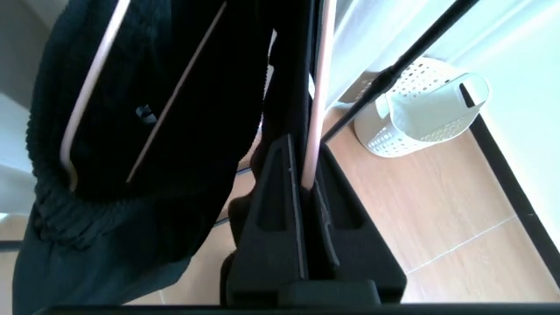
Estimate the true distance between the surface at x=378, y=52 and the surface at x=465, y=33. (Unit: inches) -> 17.4 in
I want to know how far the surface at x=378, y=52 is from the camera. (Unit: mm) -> 829 mm
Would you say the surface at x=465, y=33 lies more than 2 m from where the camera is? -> No
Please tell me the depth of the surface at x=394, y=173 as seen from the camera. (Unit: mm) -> 1371 mm
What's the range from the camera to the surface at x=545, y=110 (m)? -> 1.218 m
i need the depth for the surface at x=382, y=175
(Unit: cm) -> 136.0 cm
